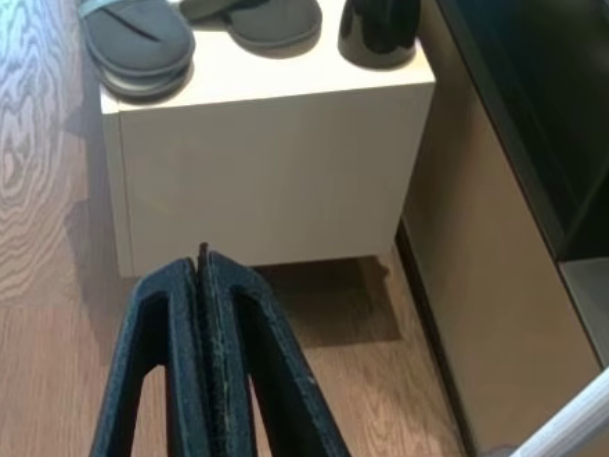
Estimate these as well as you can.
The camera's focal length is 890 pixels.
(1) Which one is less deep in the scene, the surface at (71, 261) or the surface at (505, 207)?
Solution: The surface at (505, 207)
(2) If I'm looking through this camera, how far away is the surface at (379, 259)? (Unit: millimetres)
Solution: Roughly 1431 mm
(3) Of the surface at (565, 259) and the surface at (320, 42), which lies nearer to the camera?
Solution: The surface at (565, 259)
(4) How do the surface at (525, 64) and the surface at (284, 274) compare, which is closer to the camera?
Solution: The surface at (525, 64)
